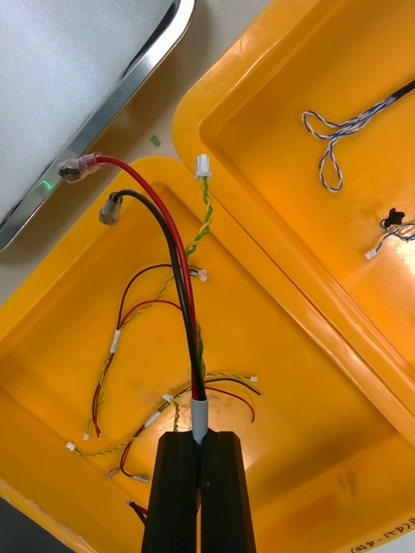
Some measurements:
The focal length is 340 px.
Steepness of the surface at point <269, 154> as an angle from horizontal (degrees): 5
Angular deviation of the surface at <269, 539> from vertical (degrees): 1
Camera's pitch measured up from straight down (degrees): 19
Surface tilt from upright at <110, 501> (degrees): 2
